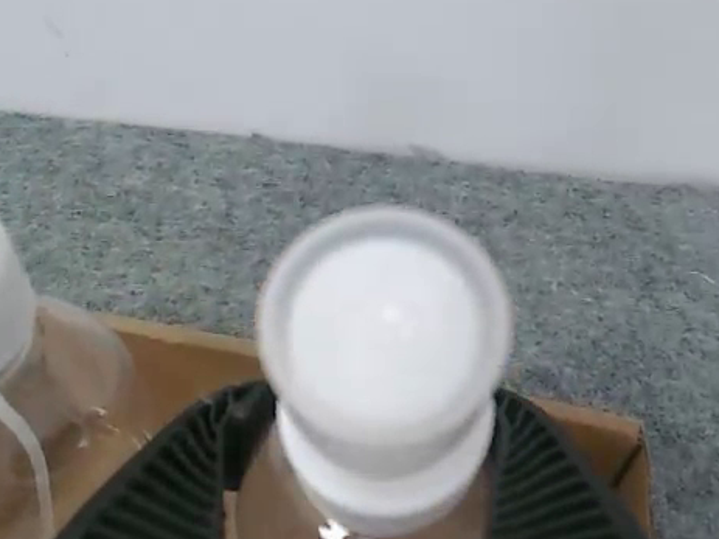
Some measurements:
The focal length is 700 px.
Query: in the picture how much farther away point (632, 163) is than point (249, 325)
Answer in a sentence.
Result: Subtracting the depth of point (249, 325) from that of point (632, 163) gives 1.9 inches.
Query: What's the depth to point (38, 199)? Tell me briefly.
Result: The distance from the camera to point (38, 199) is 11.1 inches.
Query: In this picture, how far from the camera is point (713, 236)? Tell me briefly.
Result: Point (713, 236) sits 10.9 inches from the camera.
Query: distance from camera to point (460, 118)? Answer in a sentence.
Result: From the look of it, point (460, 118) is 11.3 inches from the camera.
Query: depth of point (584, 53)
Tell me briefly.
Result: The scene depth at point (584, 53) is 10.2 inches.
